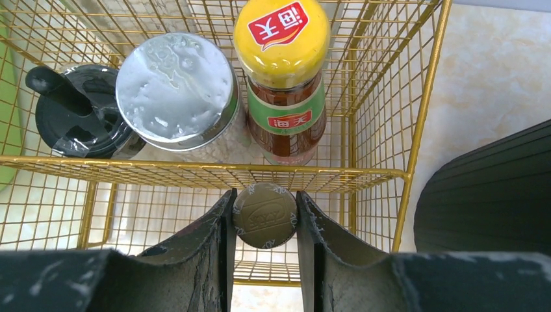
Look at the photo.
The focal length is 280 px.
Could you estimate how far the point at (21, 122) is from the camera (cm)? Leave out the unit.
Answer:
31.8
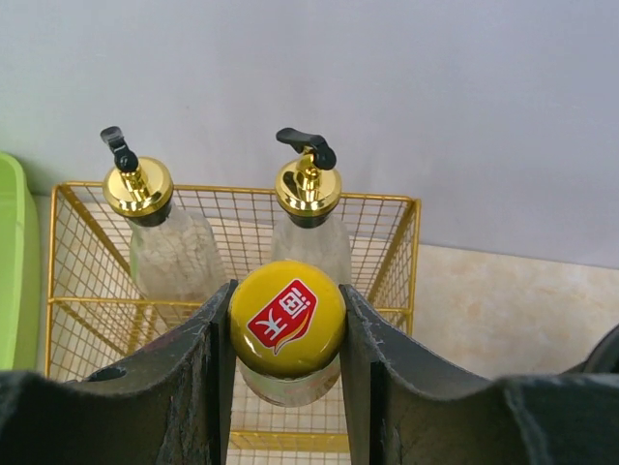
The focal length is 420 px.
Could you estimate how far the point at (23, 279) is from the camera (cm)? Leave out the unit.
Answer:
42.5
